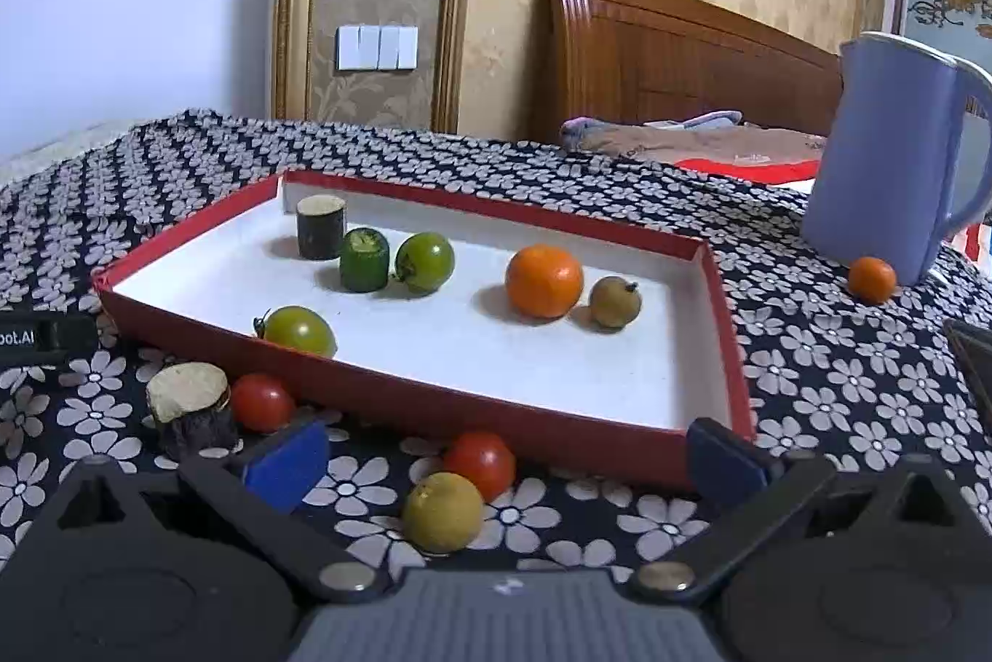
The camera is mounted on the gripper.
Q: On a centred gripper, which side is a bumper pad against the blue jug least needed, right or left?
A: left
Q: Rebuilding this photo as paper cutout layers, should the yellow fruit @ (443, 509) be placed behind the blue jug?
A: no
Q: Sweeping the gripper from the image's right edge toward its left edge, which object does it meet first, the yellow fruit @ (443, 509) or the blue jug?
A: the blue jug
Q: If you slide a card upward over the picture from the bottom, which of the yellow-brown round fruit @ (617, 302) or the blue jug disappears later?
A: the blue jug
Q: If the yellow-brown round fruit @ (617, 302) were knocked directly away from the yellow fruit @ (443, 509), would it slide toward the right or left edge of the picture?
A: right
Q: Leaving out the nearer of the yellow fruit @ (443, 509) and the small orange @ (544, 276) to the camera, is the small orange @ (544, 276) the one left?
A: yes
